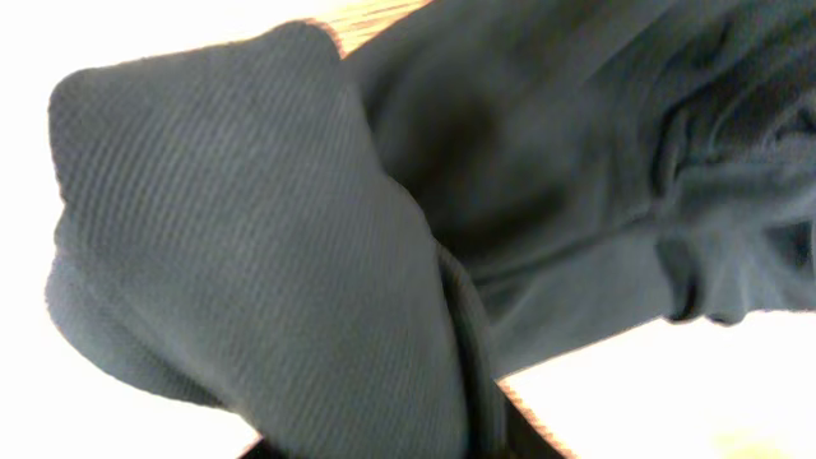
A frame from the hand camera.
Which direction and how far sideways to align the fingertips with the black garment near column 565, row 135? right: 69 millimeters
Along the approach vector, what's the offset from the TCP to the black garment near column 565, row 135? 112 millimeters
To aim the TCP right at the black garment near column 565, row 135, is that up or down in the image? up
